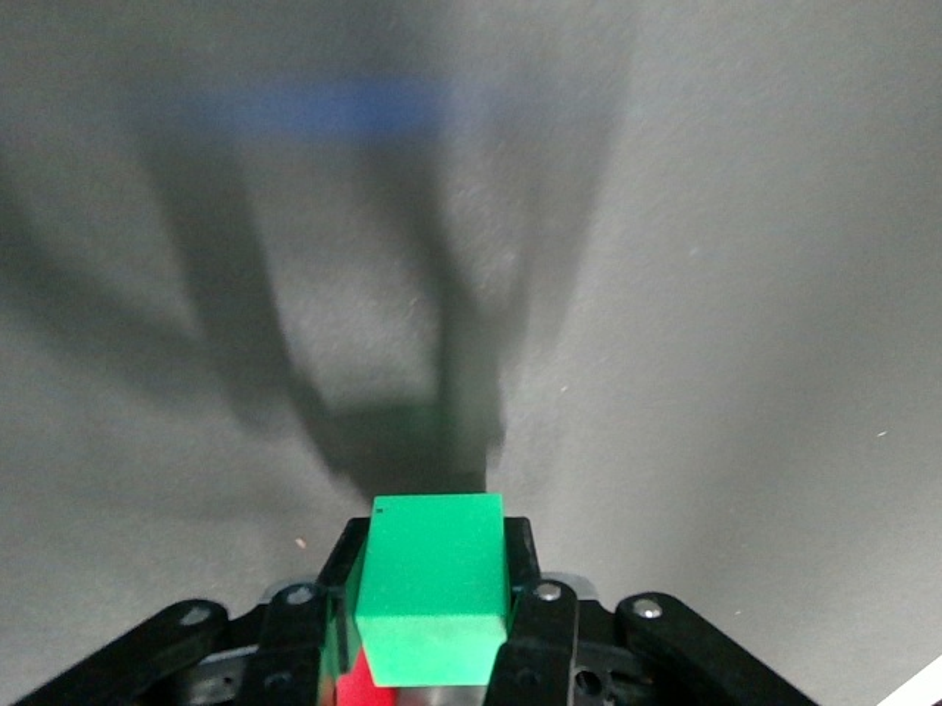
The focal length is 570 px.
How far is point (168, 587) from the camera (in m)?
0.191
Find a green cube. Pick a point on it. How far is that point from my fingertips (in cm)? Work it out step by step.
Where the fingertips would meet: at (439, 574), depth ~ 16.4 cm
Green cube: at (433, 584), depth ~ 13.0 cm
Ahead = object depth - fingertip depth = 13.0 - 16.4 = -3.4 cm
Right of the fingertips ~ 0.1 cm
Down from the fingertips ~ -1.1 cm
Distance = sqrt(ahead**2 + right**2 + down**2) = sqrt((-3.4)**2 + 0.1**2 + (-1.1)**2) = 3.6 cm
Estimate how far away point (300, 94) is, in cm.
10.3
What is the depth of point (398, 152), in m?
0.111
